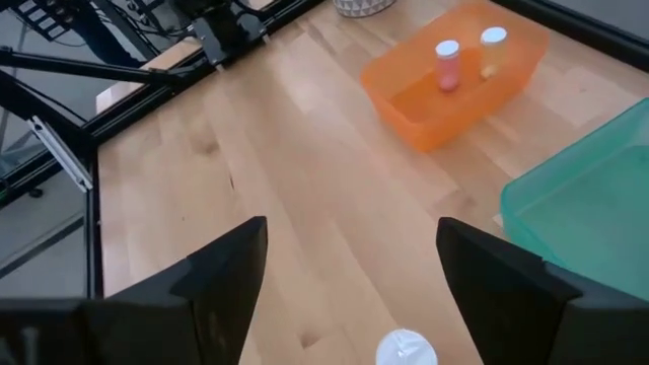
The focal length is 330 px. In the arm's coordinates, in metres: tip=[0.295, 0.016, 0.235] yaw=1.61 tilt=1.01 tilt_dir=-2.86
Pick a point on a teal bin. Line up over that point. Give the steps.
Teal bin: at (575, 204)
Spot straight below the gripper: (431, 345)
Error right in the image ≈ 0.159 m
Error up in the image ≈ 0.118 m
Image right, in the arm's axes = (cos(yaw), sin(yaw)) = (cos(1.61), sin(1.61)) = (-0.039, 0.999)
Image up, in the arm's axes = (-sin(yaw), cos(yaw)) = (-0.999, -0.039)
Move = error right × image right + error up × image up = 0.159 × (-0.039, 0.999) + 0.118 × (-0.999, -0.039) = (-0.124, 0.154) m
Goal = tip + move = (0.295, 0.016) + (-0.124, 0.154) = (0.171, 0.170) m
Distance to move = √((-0.124)² + 0.154²) = 0.198 m
Already lined up (within 0.02 m)? 0.198 ≥ 0.02, so no
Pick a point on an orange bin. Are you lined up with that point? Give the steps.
Orange bin: at (436, 121)
Spot straight below the gripper: (431, 345)
Error right in the image ≈ 0.048 m
Error up in the image ≈ 0.215 m
Image right, in the arm's axes = (cos(yaw), sin(yaw)) = (cos(1.61), sin(1.61)) = (-0.039, 0.999)
Image up, in the arm's axes = (-sin(yaw), cos(yaw)) = (-0.999, -0.039)
Move = error right × image right + error up × image up = 0.048 × (-0.039, 0.999) + 0.215 × (-0.999, -0.039) = (-0.217, 0.040) m
Goal = tip + move = (0.295, 0.016) + (-0.217, 0.040) = (0.078, 0.056) m
Distance to move = √((-0.217)² + 0.040²) = 0.221 m
Lined up (within 0.02 m)? 0.221 ≥ 0.02, so no
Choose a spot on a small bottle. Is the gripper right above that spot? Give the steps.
Small bottle: at (447, 50)
Spot straight below the gripper: (431, 345)
Error right in the image ≈ 0.081 m
Error up in the image ≈ 0.312 m
Image right, in the arm's axes = (cos(yaw), sin(yaw)) = (cos(1.61), sin(1.61)) = (-0.039, 0.999)
Image up, in the arm's axes = (-sin(yaw), cos(yaw)) = (-0.999, -0.039)
Move = error right × image right + error up × image up = 0.081 × (-0.039, 0.999) + 0.312 × (-0.999, -0.039) = (-0.315, 0.069) m
Goal = tip + move = (0.295, 0.016) + (-0.315, 0.069) = (-0.020, 0.085) m
Distance to move = √((-0.315)² + 0.069²) = 0.322 m
Lined up (within 0.02 m)? 0.322 ≥ 0.02, so no
